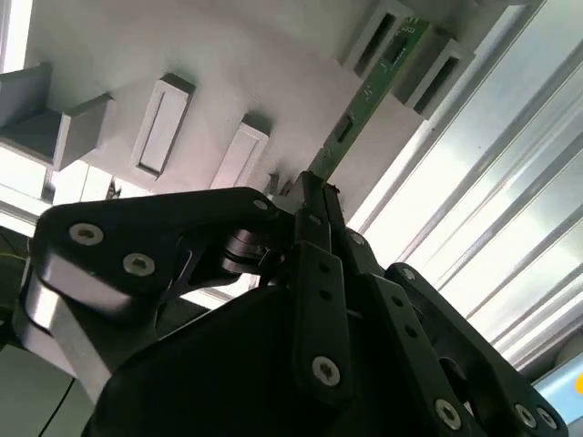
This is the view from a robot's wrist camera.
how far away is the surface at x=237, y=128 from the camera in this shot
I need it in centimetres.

I'd say 19.7 cm.

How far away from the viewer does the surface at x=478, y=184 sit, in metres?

Somewhere near 0.229 m.

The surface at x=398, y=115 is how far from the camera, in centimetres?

20.1 cm.

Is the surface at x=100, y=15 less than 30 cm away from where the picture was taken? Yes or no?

yes

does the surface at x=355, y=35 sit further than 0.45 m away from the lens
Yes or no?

no

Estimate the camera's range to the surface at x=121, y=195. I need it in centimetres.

Roughly 24.2 cm from the viewpoint.

